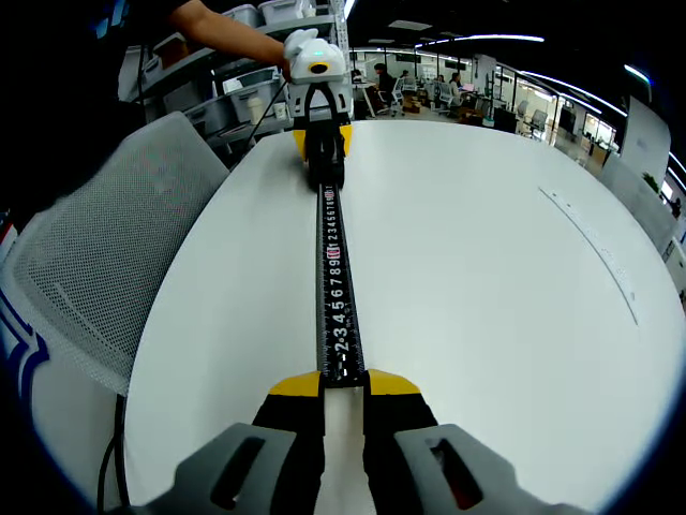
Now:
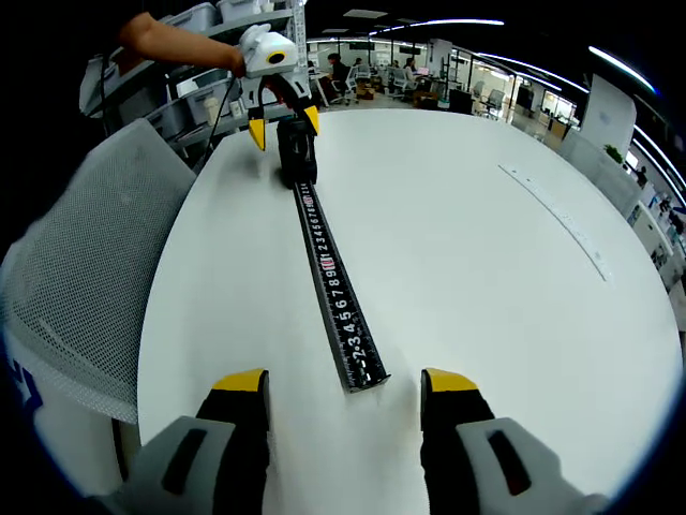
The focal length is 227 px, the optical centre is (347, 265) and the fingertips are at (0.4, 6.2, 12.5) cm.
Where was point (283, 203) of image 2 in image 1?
[307, 204]
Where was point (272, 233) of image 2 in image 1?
[290, 234]
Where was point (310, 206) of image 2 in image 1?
[329, 200]
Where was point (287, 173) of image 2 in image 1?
[315, 176]
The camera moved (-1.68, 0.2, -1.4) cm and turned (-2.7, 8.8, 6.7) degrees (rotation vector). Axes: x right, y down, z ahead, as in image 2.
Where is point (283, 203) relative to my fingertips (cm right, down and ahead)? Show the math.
Same point in image 1: (307, 204)
Lens distortion: too large to triangulate
Estimated depth ≈ 26.5 cm
Right of the camera ≈ -7.9 cm
Down from the camera ≈ -7.7 cm
From the fingertips = (right, down, depth) - fingertips = (-7.9, -7.7, 26.5) - (0.4, 6.2, 12.5) = (-8.3, -13.9, 14.0) cm
Between the fingers? no
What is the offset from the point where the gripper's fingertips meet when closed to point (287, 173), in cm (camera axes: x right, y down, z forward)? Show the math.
Same point in image 1: (315, 176)
Lens distortion: too large to triangulate
Estimated depth ≈ 27.8 cm
Right of the camera ≈ -8.0 cm
Down from the camera ≈ -12.3 cm
From the fingertips = (right, down, depth) - fingertips = (-8.0, -12.3, 27.8) - (0.4, 6.2, 12.5) = (-8.4, -18.5, 15.3) cm
Between the fingers? no
